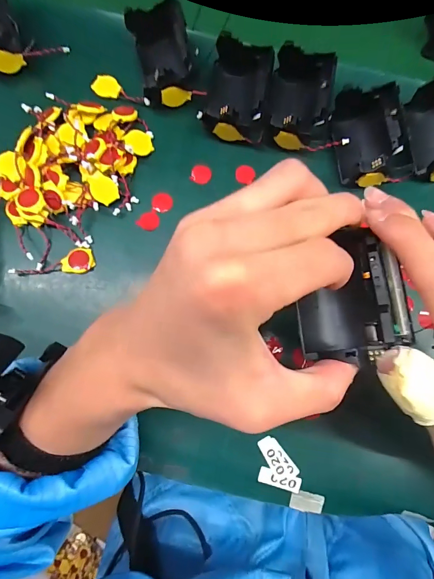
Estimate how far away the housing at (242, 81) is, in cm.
27.6
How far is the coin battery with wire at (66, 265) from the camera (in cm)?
26.3
